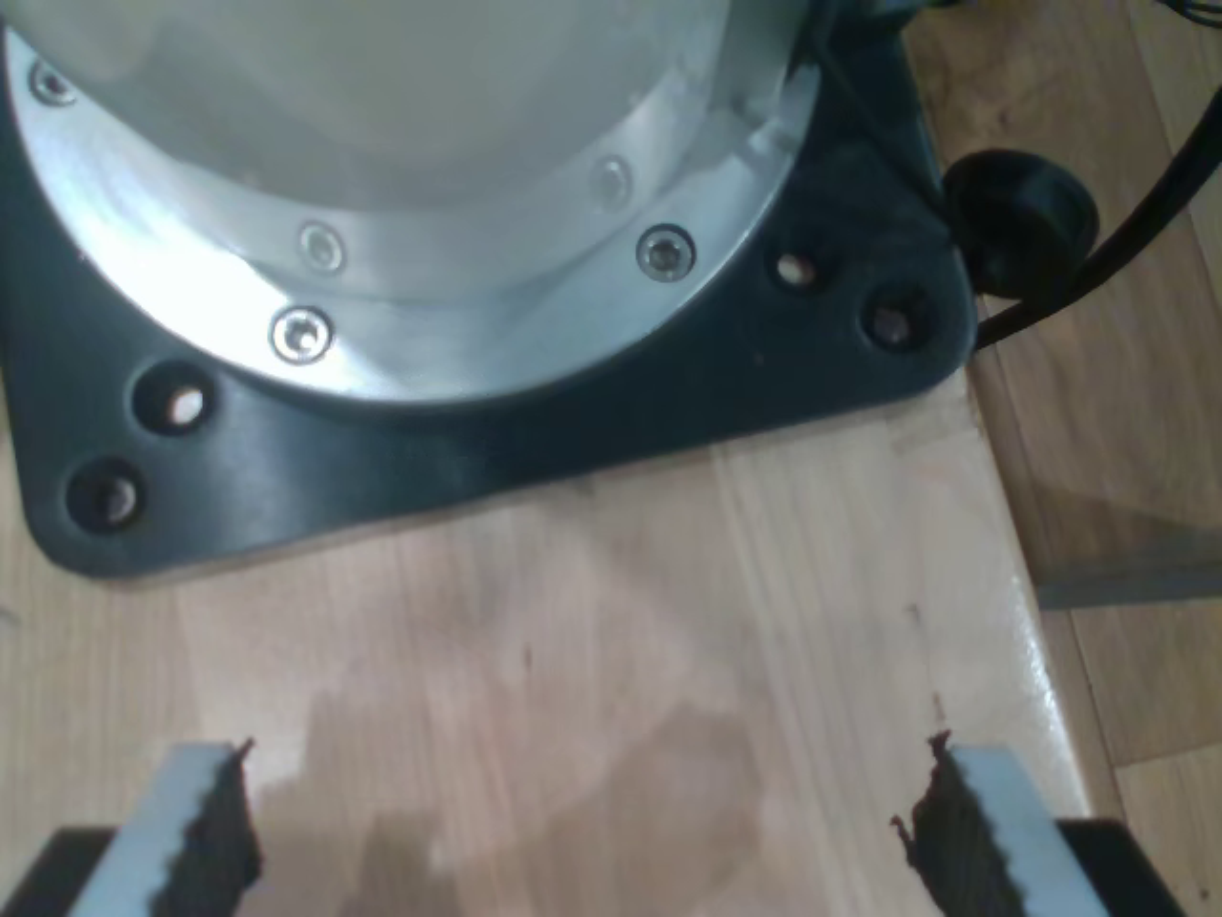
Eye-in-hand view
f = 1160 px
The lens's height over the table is 18 centimeters.
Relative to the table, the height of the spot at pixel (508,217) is 2 centimeters.
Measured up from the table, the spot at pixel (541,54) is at 6 centimeters.
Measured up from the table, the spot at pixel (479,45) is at 7 centimeters.
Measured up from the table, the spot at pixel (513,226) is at 2 centimeters.
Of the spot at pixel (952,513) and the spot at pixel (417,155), the spot at pixel (952,513) is lower.
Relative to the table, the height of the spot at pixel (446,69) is 6 centimeters.
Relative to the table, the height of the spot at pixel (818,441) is 0 centimeters.
